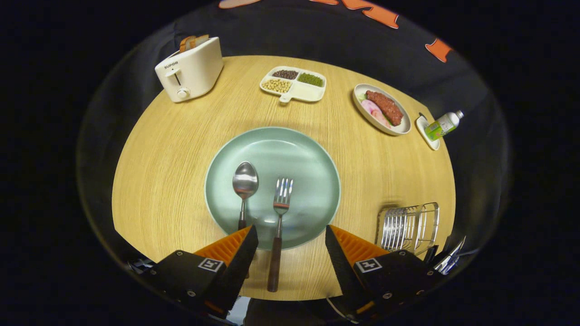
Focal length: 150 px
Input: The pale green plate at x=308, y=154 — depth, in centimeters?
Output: 26.0
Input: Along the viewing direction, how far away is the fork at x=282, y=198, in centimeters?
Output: 23.1
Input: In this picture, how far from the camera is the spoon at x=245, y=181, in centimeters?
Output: 22.4
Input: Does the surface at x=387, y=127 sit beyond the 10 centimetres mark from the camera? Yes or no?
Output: Yes.
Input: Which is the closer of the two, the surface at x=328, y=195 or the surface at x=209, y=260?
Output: surface at x=209, y=260
